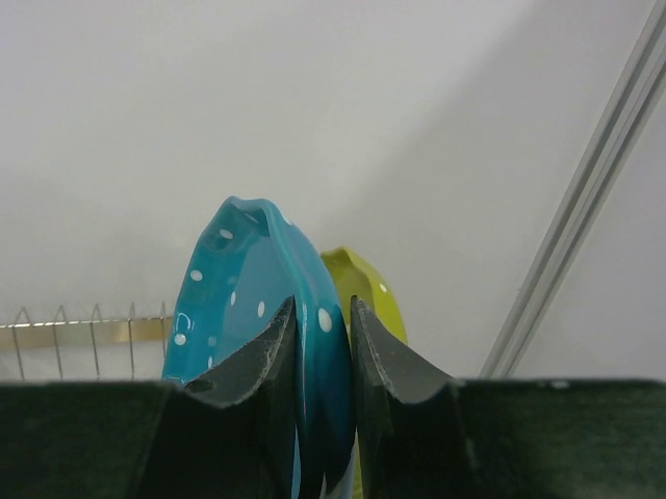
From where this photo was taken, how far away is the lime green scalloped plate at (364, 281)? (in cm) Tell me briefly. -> Depth: 27.7 centimetres.
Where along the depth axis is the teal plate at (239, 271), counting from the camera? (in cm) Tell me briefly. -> The depth is 23.4 centimetres.
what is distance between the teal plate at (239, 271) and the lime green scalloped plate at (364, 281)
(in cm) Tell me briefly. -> I get 8.7 centimetres.
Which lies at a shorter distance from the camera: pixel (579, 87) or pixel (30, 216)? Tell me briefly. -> That would be pixel (30, 216).
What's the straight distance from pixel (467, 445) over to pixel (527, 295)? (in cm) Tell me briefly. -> The distance is about 55.1 centimetres.
